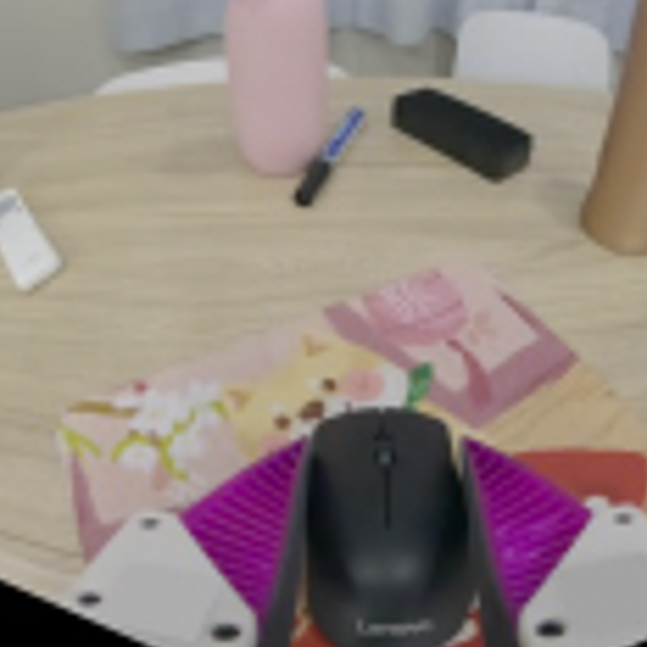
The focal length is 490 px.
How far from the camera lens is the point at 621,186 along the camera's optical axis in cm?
25.8

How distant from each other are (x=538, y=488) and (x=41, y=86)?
1.152 m

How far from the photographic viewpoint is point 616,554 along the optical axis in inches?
3.11

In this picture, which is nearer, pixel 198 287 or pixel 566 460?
pixel 566 460

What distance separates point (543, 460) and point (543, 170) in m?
0.266

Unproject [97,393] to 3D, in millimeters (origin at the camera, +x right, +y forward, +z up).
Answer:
(-118, 232, -39)

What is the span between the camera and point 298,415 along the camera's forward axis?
22.0 centimetres

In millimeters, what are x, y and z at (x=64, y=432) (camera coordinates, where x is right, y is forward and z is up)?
(-130, 213, -57)

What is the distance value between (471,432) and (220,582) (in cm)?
15.2

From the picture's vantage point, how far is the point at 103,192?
35.3 centimetres

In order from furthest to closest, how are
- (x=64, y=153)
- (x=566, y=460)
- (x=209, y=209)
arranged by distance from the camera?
(x=64, y=153) > (x=209, y=209) > (x=566, y=460)

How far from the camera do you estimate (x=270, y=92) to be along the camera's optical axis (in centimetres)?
29.7

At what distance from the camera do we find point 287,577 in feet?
0.314

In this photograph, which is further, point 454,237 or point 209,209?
point 209,209

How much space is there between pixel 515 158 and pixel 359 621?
33.5cm

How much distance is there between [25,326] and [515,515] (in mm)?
282

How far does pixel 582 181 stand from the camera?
35.2 centimetres

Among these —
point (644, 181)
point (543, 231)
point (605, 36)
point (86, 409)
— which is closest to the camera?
point (86, 409)

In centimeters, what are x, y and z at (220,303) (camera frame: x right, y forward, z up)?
(-5.9, 27.3, 1.0)

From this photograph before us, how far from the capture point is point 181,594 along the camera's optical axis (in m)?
0.080

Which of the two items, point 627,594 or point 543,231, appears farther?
point 543,231

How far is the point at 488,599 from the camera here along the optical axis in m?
0.088

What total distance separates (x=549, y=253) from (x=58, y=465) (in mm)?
314
